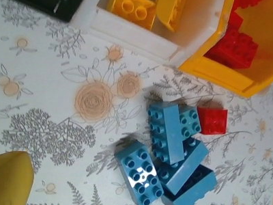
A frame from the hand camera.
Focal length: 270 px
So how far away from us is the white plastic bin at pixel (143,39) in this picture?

26.0 centimetres.

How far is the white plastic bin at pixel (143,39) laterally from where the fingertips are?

Left 1.8 centimetres.

